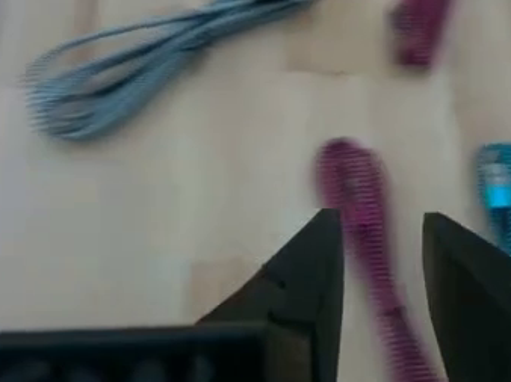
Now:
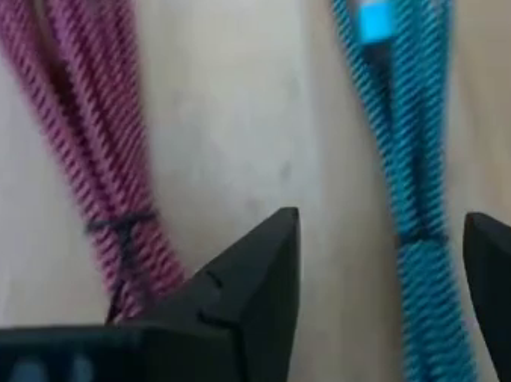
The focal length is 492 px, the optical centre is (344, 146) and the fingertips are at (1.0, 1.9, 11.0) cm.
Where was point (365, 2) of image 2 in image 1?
[492, 185]
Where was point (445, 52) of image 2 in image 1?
out of view
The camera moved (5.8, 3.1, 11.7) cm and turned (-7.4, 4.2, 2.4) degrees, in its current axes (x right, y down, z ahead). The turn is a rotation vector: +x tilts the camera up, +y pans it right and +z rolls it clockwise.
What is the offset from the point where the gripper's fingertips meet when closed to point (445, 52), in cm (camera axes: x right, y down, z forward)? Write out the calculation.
Same point in image 1: out of view, so can't triangulate
Depth by eye ≈ 13.4 cm
Right of the camera = (x − centre x) × depth / focal length = (445 − 344) × 13.4 / 492 = 2.8 cm
Down from the camera = (y − centre y) × depth / focal length = (52 − 146) × 13.4 / 492 = -2.6 cm
Offset = (right, down, depth) − fingertips = (2.8, -2.6, 13.4) − (1.0, 1.9, 11.0) = (1.8, -4.5, 2.4) cm
Would the fingertips close on that exact spot? no
